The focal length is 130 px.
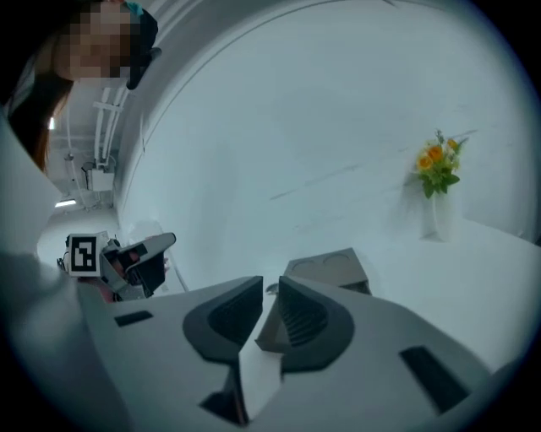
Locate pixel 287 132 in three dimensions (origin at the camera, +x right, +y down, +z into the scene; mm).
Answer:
(62, -285, 404)

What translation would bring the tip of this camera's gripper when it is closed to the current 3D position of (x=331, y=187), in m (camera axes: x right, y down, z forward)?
(0.205, -0.137, 0.277)

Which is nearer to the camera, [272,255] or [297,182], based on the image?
[297,182]

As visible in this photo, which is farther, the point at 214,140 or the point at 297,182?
the point at 214,140

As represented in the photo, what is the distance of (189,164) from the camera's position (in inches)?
24.54

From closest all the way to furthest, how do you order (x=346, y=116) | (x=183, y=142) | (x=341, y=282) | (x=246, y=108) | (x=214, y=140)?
(x=341, y=282)
(x=346, y=116)
(x=246, y=108)
(x=214, y=140)
(x=183, y=142)

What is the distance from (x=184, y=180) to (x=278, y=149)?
58.3 cm

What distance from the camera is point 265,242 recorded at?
51.4 centimetres

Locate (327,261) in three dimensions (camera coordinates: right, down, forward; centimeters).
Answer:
(18.7, 15.5, 38.1)

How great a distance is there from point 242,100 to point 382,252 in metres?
0.816

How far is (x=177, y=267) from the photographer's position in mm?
893

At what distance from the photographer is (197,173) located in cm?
60.6

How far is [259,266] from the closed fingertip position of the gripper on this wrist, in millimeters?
485

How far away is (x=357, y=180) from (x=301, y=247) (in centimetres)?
30.3

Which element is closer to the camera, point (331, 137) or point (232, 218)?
point (331, 137)

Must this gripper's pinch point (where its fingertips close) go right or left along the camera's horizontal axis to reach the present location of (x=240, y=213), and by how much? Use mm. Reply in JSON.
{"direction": "left", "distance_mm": 120}

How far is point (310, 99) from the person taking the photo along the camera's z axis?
348 mm

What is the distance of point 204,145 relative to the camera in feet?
1.834

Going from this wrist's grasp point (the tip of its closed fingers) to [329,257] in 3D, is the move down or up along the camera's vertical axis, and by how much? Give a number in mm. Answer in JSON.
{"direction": "down", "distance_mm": 96}

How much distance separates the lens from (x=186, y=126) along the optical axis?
23.69 inches

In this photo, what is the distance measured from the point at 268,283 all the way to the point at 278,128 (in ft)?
2.129

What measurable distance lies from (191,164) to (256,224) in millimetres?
505

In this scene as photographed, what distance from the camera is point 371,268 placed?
369 millimetres

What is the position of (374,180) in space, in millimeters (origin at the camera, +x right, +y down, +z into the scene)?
(325, -104, 324)

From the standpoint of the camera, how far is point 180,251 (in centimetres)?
81.9

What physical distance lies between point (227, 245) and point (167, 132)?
0.927 metres

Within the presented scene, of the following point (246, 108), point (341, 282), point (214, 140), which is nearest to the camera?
point (341, 282)
